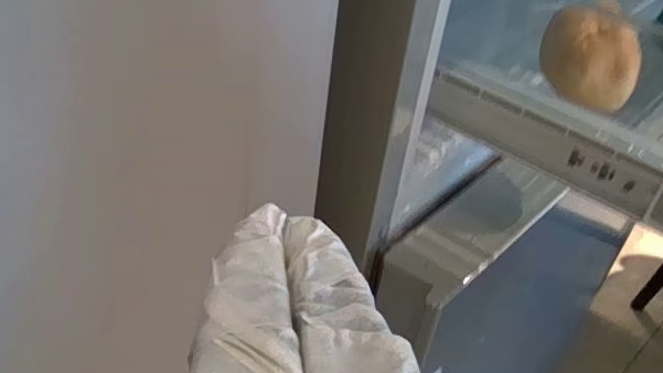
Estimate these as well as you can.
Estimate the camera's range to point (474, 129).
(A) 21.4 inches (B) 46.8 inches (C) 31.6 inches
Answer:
(A) 21.4 inches
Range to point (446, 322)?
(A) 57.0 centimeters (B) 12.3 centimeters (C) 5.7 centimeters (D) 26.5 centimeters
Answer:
(A) 57.0 centimeters
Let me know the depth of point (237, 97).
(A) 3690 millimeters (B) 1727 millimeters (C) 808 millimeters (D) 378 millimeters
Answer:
(D) 378 millimeters
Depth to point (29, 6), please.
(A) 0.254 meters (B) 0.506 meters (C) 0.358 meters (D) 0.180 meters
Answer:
(A) 0.254 meters
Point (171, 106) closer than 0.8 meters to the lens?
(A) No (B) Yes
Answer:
(B) Yes
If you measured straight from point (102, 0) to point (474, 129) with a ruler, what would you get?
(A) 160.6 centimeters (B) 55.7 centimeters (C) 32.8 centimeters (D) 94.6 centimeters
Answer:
(C) 32.8 centimeters
